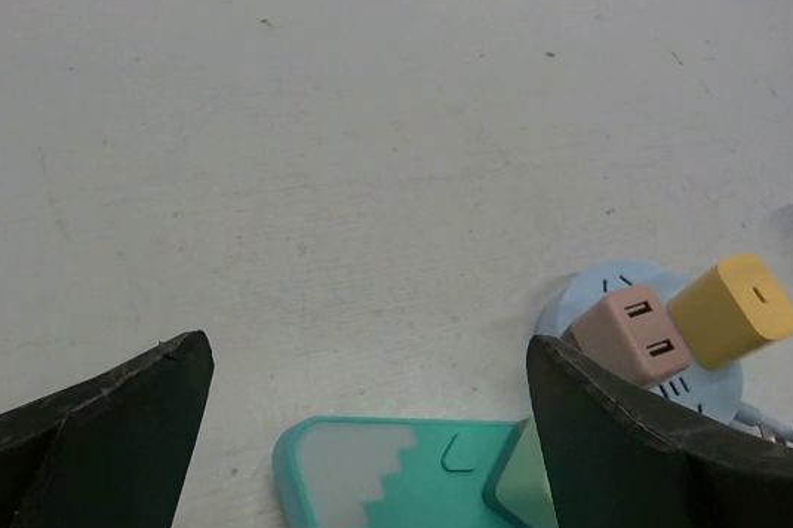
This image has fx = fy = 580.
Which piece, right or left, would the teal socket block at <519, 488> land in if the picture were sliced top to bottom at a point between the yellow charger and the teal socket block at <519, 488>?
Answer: Left.
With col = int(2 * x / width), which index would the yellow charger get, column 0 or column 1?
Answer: Column 1.
